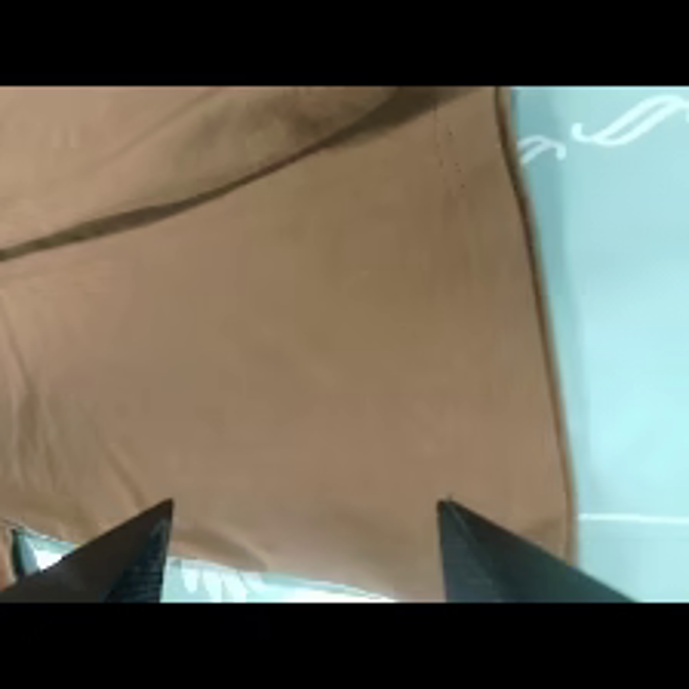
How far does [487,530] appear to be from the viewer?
171 millimetres

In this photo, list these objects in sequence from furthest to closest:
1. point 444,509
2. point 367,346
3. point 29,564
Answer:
point 29,564
point 367,346
point 444,509

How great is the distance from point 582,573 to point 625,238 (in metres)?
0.108

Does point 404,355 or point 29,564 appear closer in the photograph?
point 404,355

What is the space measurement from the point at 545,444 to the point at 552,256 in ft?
0.204

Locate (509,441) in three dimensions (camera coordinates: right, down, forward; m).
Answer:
(0.073, 0.020, 0.244)

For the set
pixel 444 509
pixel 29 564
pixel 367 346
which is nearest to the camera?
pixel 444 509

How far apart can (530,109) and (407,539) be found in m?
0.164

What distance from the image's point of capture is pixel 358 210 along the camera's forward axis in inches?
10.12

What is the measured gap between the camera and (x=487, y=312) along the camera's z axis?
23.6 cm

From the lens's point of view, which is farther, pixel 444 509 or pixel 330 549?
pixel 330 549

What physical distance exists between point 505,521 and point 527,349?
0.065 m

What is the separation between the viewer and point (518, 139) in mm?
216

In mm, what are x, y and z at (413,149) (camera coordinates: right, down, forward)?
(38, -79, 237)

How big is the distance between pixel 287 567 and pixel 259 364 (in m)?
0.099

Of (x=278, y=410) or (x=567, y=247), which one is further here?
(x=278, y=410)

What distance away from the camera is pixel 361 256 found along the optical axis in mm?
261

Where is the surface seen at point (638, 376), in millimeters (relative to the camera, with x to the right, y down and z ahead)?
(101, -2, 211)

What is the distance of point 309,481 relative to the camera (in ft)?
1.009

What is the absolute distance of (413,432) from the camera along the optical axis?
267mm

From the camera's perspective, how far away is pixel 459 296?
241mm

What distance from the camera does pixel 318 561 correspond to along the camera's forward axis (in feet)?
1.043

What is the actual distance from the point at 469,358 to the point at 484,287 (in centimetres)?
2.6
